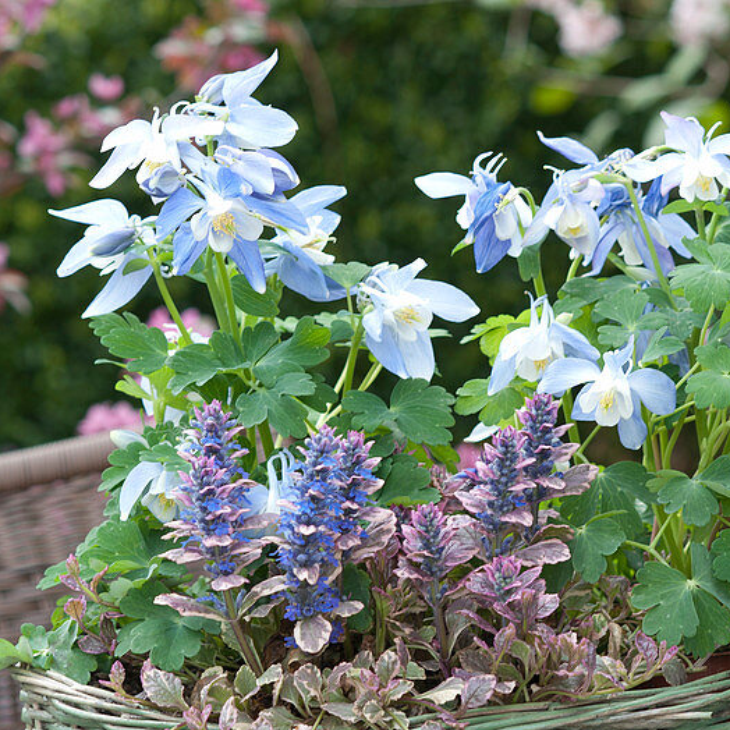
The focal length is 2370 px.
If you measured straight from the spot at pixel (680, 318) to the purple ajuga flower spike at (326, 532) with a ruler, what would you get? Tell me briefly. Approximately 19.0 cm.
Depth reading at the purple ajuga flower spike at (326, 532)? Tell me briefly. I'd estimate 98.5 cm.
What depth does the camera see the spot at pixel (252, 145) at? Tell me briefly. Depth: 100.3 cm.
